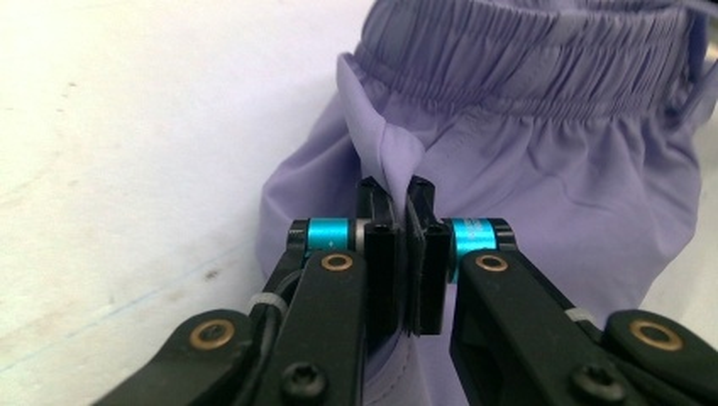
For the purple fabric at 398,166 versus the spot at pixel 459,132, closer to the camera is the purple fabric at 398,166.
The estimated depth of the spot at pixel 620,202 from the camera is eighteen centimetres.
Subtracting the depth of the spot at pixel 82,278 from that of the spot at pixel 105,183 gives two centimetres.
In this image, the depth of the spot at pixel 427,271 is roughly nine centimetres.
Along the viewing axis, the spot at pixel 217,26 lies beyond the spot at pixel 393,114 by three centimetres.
